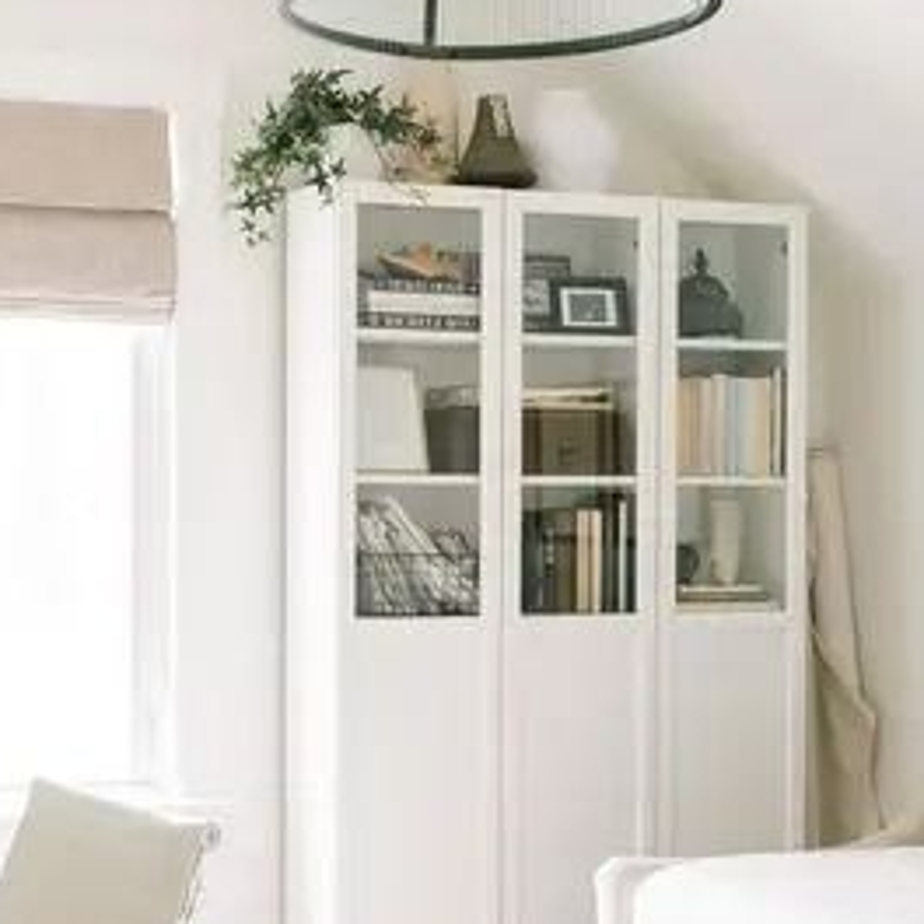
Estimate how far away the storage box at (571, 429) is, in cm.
470.3
